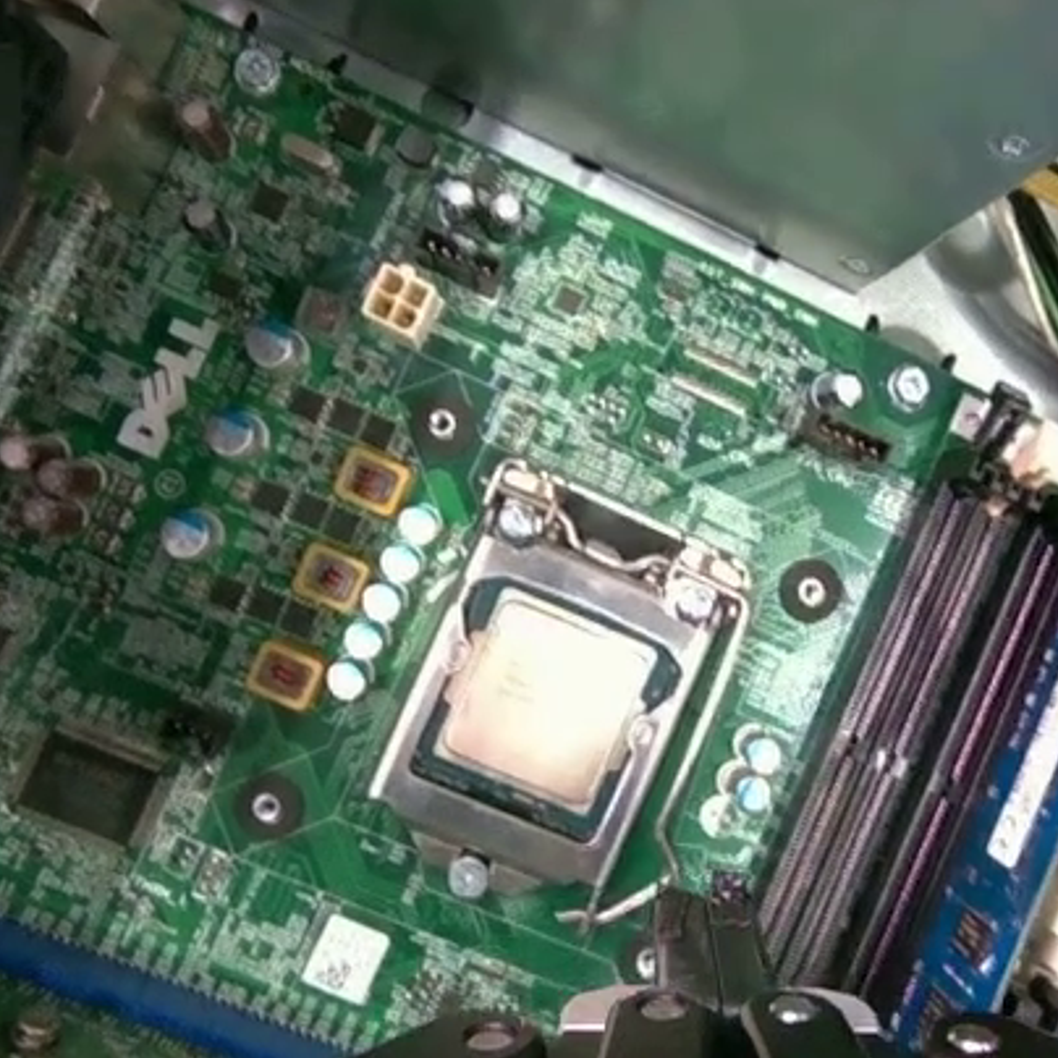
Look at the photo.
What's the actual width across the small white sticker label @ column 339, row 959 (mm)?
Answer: 13 millimeters.
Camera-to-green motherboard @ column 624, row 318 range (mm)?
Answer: 194 millimeters.
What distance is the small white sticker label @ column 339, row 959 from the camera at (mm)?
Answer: 185 millimeters.
